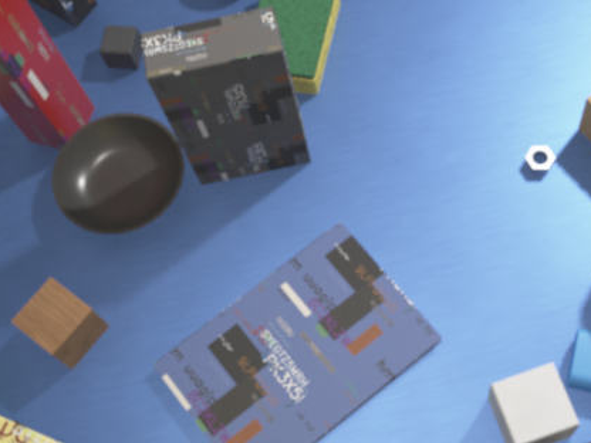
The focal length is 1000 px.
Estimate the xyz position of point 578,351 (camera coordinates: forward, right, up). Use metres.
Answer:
(0.674, 0.194, -0.089)

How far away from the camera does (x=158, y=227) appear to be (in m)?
0.78

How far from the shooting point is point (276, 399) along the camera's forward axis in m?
0.70

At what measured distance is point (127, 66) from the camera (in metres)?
0.83

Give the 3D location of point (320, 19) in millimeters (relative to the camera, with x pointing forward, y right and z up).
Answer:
(797, 20, 160)

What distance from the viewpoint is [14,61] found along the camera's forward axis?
2.285 ft

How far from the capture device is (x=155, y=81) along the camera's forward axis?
2.113 ft

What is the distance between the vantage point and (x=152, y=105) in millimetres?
821

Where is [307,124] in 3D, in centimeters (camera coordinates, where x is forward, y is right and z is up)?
(79.6, 1.0, 7.7)

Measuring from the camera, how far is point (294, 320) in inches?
28.51

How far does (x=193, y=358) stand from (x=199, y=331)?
0.02 meters

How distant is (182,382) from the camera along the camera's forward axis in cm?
71.7

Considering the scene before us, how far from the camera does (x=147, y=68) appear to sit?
2.106ft
